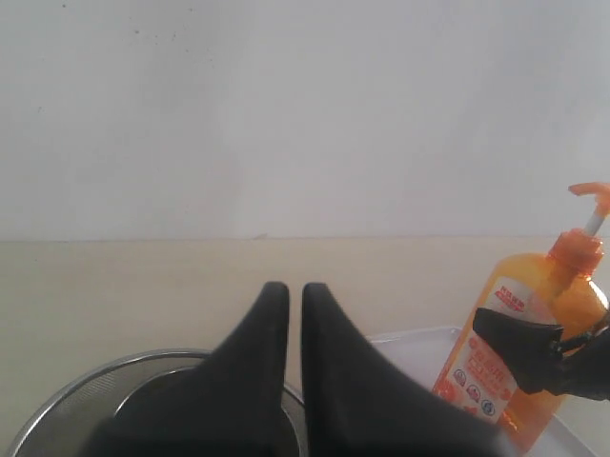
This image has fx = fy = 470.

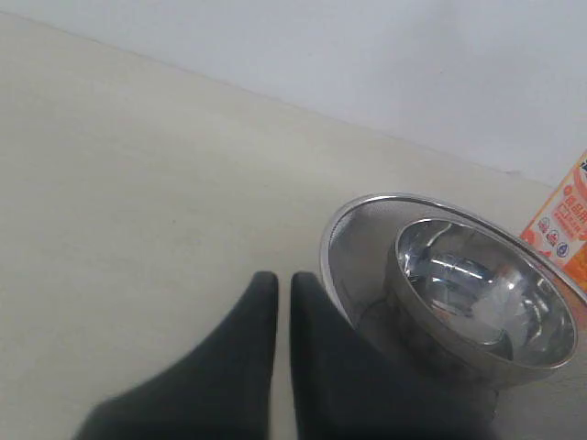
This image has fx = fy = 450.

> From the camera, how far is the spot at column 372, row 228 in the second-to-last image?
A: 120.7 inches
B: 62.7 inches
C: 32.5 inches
C
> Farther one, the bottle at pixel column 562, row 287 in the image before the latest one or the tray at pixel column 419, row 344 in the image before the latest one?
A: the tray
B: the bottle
A
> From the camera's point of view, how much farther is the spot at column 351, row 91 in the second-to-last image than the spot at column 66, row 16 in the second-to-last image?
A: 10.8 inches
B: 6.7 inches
B
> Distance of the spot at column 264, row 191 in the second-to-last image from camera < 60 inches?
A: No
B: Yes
B
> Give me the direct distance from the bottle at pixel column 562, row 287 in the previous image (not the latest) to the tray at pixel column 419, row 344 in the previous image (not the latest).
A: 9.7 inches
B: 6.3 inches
A
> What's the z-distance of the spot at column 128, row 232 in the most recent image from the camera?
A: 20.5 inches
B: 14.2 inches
B
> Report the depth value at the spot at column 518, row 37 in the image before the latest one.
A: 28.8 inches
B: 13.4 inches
A
